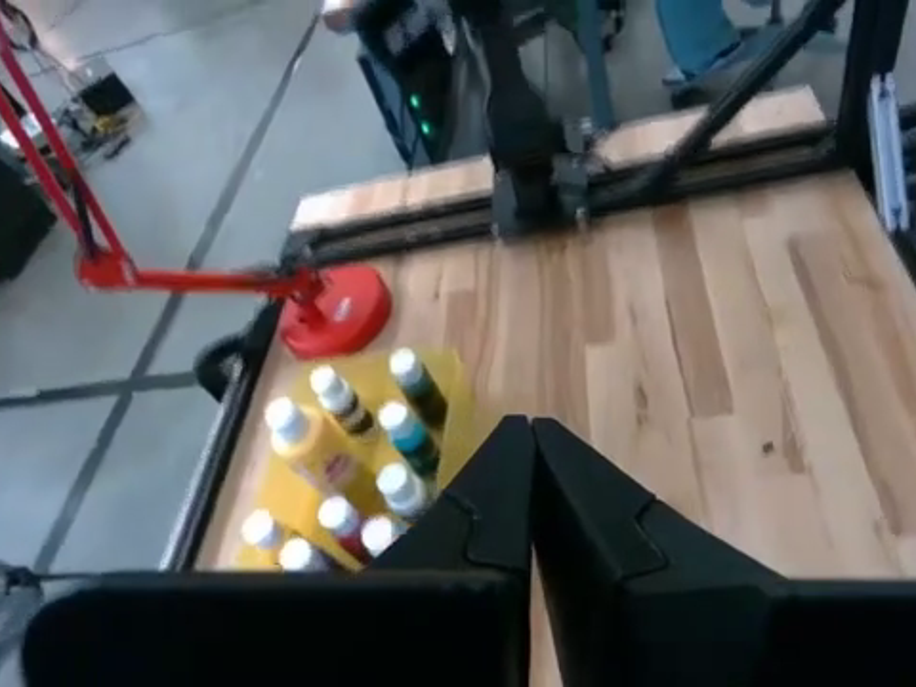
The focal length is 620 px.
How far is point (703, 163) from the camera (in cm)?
78.1
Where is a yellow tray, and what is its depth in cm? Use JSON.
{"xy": [287, 495], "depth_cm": 65.2}
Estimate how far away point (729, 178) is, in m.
0.748
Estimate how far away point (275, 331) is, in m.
0.813
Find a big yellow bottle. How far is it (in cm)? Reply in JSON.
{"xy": [312, 447], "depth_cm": 50.3}
